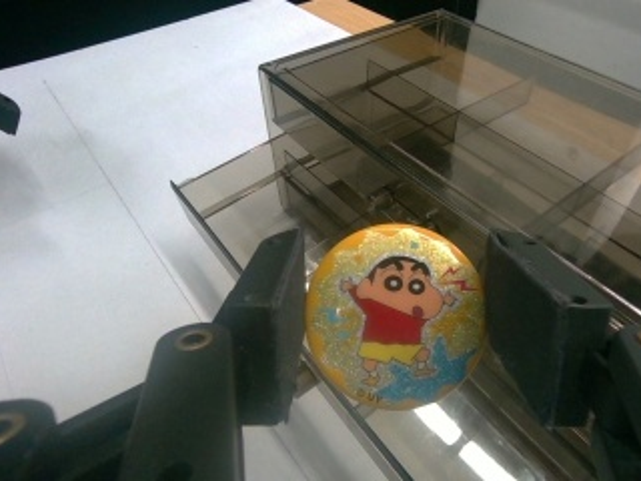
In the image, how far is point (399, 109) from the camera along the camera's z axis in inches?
10.25

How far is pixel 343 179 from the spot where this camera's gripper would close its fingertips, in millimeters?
100

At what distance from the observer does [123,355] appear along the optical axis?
238mm

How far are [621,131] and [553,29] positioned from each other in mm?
1621

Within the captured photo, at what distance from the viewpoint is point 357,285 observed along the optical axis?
0.086m

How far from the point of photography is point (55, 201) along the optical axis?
1.066ft

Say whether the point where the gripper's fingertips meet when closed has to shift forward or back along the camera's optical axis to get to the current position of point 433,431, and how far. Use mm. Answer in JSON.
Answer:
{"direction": "forward", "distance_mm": 85}

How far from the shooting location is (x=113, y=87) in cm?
42.9

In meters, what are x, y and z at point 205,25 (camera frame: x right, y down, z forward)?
(-0.132, -0.249, 0.515)

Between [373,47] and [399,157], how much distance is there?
110 millimetres

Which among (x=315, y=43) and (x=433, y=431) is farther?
(x=315, y=43)

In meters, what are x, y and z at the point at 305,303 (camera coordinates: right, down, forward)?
(-0.003, 0.013, 0.091)

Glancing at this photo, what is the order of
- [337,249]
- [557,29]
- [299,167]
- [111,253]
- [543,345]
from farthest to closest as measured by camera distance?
[557,29]
[111,253]
[299,167]
[337,249]
[543,345]

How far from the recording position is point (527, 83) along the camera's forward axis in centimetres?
22.1

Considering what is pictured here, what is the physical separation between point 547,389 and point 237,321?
0.053m

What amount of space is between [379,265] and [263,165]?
180 mm

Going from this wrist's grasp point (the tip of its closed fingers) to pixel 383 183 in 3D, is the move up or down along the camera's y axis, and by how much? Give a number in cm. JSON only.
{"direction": "up", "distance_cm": 3.0}

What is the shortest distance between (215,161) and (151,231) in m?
0.079

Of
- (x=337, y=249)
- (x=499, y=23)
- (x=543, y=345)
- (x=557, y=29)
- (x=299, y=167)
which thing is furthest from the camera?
(x=499, y=23)

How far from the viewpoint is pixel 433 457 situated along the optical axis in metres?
0.188

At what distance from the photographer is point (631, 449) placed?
0.059m

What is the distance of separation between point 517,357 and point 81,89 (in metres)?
0.468

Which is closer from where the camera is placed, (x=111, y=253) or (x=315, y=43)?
(x=111, y=253)

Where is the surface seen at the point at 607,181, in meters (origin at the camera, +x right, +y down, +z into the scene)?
(0.121, -0.025, 0.172)

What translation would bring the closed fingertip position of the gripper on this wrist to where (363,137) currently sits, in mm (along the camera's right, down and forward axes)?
(-1, -49, 66)

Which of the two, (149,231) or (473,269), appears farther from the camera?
(149,231)

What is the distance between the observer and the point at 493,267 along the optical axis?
8.6cm
